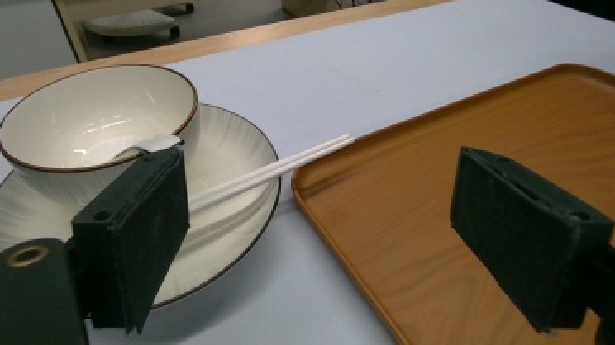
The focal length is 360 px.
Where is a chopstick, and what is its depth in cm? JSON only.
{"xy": [217, 193], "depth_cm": 23.7}
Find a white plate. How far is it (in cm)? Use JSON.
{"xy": [25, 217], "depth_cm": 22.5}
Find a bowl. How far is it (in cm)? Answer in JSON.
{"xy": [113, 106], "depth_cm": 25.9}
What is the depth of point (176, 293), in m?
0.191
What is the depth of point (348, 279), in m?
0.213
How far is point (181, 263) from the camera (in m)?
0.212
